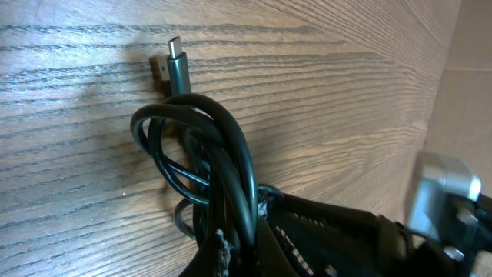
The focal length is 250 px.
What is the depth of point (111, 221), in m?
0.140
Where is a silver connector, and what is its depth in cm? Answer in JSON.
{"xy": [174, 42], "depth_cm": 12.8}
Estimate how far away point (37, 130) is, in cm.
10.7
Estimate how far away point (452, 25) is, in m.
0.694
